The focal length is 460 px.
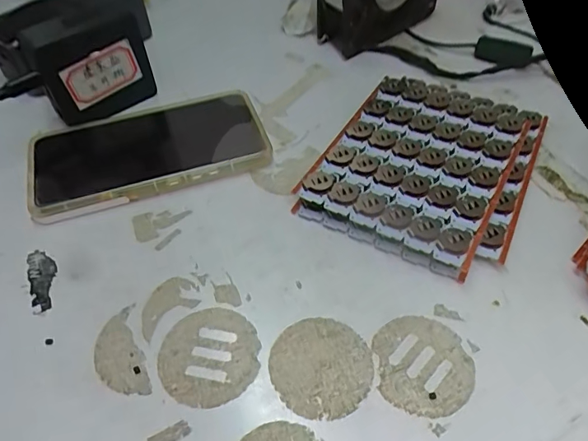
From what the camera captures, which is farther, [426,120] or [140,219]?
[426,120]

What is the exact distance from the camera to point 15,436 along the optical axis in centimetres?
22.7

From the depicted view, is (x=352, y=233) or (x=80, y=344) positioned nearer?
(x=80, y=344)

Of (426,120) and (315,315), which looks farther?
(426,120)

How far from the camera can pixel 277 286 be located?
27.7 cm

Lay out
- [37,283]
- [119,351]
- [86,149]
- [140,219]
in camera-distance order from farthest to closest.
1. [86,149]
2. [140,219]
3. [37,283]
4. [119,351]

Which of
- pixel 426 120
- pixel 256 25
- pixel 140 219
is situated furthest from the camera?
pixel 256 25

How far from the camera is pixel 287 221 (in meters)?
0.311

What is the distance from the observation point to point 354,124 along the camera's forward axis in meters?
0.346

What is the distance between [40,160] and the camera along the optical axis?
0.379m

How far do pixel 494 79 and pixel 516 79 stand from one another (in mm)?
21

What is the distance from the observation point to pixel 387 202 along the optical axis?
0.296 m

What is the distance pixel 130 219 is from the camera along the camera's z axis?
1.022 feet

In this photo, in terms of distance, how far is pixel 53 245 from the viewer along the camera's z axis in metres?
0.298

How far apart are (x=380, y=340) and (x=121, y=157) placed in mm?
280

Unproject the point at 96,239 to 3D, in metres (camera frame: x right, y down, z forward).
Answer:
(-0.128, 0.013, 0.301)

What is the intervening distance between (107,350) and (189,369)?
1.88 inches

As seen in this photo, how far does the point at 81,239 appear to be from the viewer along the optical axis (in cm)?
30.2

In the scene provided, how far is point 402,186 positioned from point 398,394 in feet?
0.429

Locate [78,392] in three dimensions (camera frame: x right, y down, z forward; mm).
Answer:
(-111, 89, 240)

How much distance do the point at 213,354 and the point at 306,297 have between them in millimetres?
62

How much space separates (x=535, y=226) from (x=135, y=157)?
32.5 centimetres

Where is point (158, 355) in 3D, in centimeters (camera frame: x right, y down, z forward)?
(-7.3, 7.3, 25.2)
